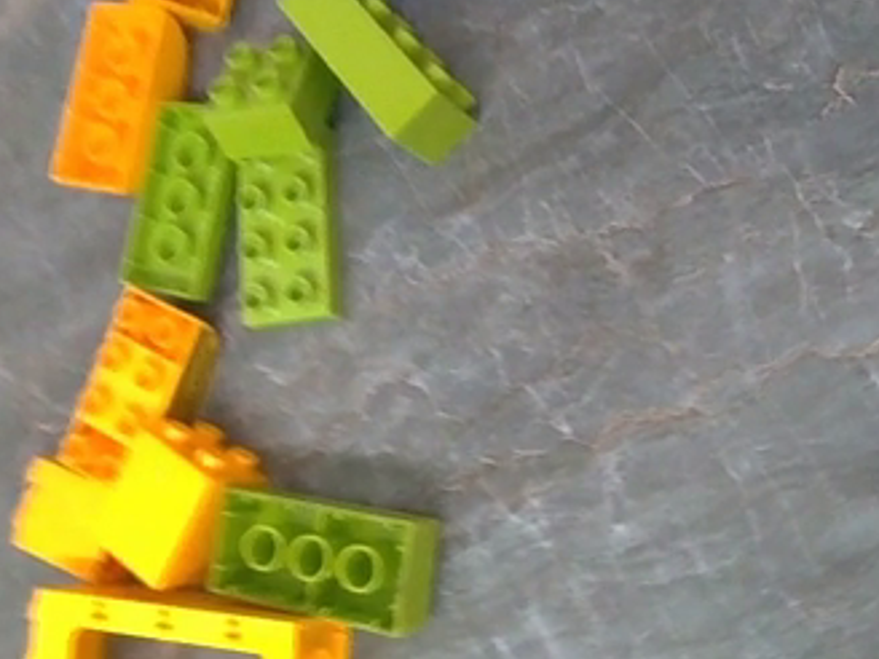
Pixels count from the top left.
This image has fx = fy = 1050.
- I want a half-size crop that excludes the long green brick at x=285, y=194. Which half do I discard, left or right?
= left
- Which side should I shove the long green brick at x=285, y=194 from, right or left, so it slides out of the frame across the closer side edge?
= right
